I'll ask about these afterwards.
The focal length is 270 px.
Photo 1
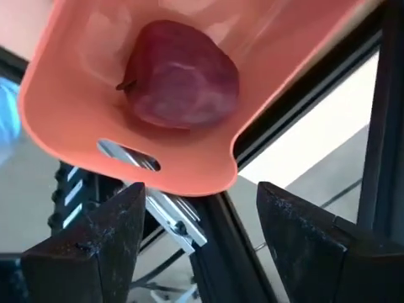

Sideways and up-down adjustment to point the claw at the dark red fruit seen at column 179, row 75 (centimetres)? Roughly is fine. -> left 1 / up 4
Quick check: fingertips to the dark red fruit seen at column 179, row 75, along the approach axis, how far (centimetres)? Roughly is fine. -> 7
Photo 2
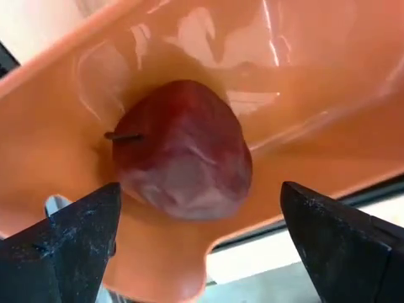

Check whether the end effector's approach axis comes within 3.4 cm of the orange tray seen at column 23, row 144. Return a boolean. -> False
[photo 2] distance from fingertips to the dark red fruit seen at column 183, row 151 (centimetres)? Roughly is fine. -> 2
